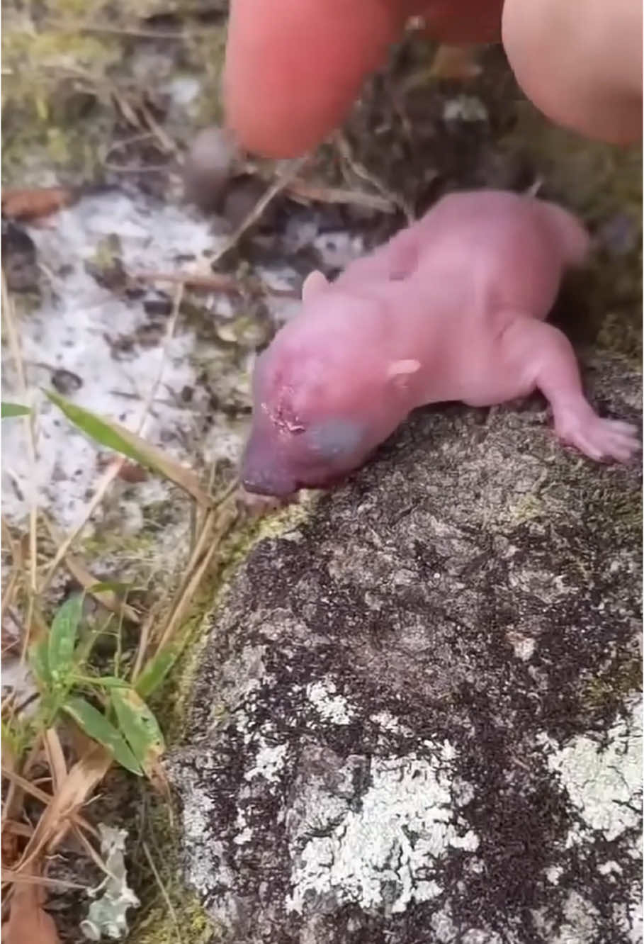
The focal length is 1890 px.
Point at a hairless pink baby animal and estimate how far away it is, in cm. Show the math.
Pixel: (425, 341)
Endpoints: (244, 454), (586, 250)
Span in pixels = √((586 - 244)² + (454 - 250)²) = 398 px
Physical span ≈ 4.2 cm
Depth = focal length × physical span / span in pixels = 1890 × 4.2 / 398 = 19.9 cm
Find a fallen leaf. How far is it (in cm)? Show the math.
Pixel: (67, 802)
Endpoints: (16, 942), (103, 748)
Span in pixels = √((103 - 16)² + (942 - 748)²) = 213 px
Physical span ≈ 2.1 cm
Depth = focal length × physical span / span in pixels = 1890 × 2.1 / 213 = 18.6 cm
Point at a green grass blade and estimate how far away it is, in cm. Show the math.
Pixel: (130, 446)
Endpoints: (44, 392), (210, 501)
Span in pixels = √((210 - 44)² + (501 - 392)²) = 199 px
Physical span ≈ 2.1 cm
Depth = focal length × physical span / span in pixels = 1890 × 2.1 / 199 = 19.9 cm
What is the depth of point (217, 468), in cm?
21.4
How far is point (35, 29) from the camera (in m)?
0.250
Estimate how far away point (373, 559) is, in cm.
18.2
